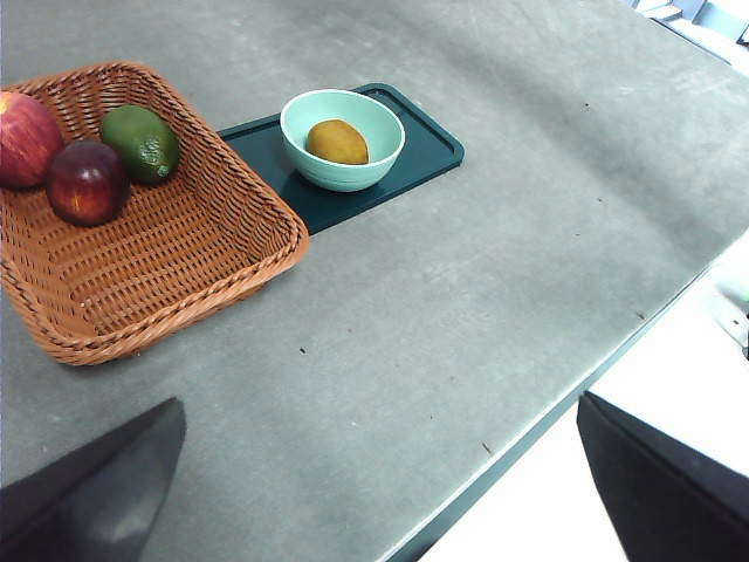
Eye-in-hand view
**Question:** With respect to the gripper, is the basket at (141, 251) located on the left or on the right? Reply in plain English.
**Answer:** To bring the tool in line with the basket at (141, 251), nudge it left.

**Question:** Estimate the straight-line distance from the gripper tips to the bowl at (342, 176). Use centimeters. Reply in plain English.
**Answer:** The separation between the fingertips and the bowl at (342, 176) measures 40.3 centimetres.

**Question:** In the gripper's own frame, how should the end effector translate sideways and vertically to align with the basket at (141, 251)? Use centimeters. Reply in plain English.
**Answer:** Aligning the claw with the basket at (141, 251) in gripper coordinates takes 20.1 centimetres to the left and 6.0 centimetres down.

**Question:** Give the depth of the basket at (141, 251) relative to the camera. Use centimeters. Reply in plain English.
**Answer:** From where the picture was taken, the basket at (141, 251) is about 44.1 centimetres away.

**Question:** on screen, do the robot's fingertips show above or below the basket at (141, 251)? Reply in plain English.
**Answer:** In the photo, the robot's fingertips are below the basket at (141, 251).

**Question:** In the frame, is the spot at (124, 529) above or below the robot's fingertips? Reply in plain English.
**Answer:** The spot at (124, 529) appears below the robot's fingertips in the frame.

